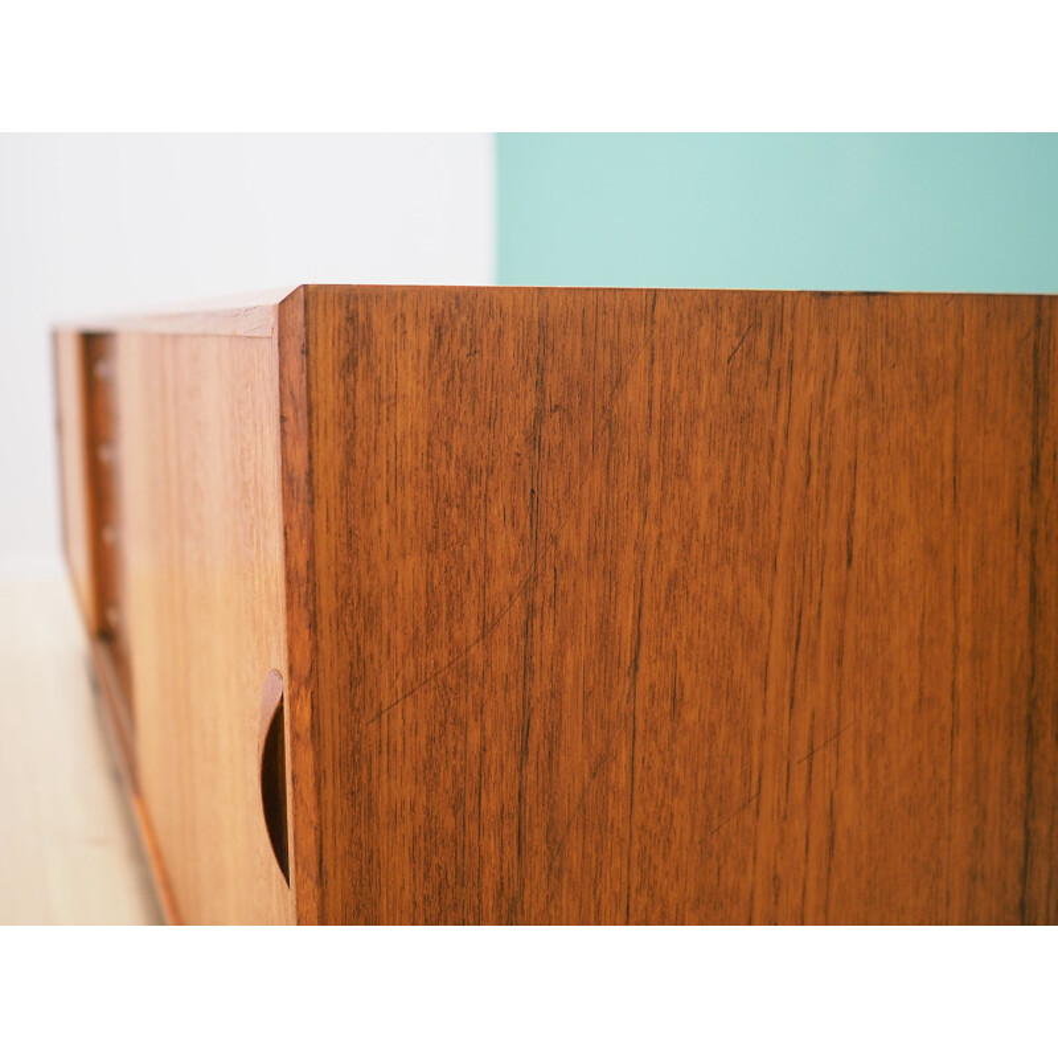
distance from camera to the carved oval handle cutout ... 102.9 cm
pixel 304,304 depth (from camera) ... 92.3 cm
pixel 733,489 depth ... 99.1 cm
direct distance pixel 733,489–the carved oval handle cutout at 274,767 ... 29.7 cm
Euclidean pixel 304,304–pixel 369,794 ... 25.9 cm
